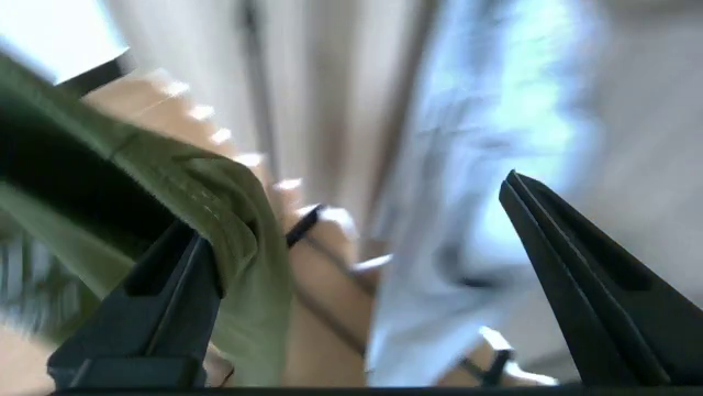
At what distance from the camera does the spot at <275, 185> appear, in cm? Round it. I'd estimate 130cm.
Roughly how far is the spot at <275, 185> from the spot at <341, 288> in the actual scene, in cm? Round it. Looks like 45cm.
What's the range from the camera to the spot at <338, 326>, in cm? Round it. Somewhere near 105cm.
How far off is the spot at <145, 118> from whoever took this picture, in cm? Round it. Roughly 139cm from the viewpoint.
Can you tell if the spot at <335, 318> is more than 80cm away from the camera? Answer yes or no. yes
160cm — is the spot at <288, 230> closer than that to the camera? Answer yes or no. yes
